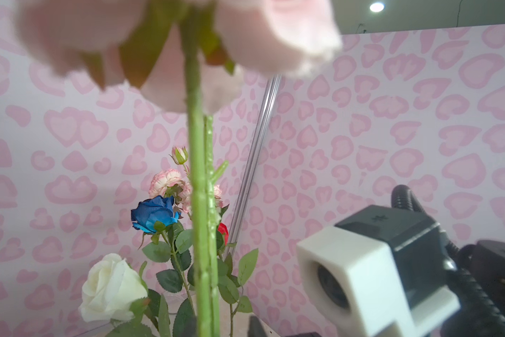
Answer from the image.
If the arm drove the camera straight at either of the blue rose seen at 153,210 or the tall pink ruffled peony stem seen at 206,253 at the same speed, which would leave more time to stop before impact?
the blue rose
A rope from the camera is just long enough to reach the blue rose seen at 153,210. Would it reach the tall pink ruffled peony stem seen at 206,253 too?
yes
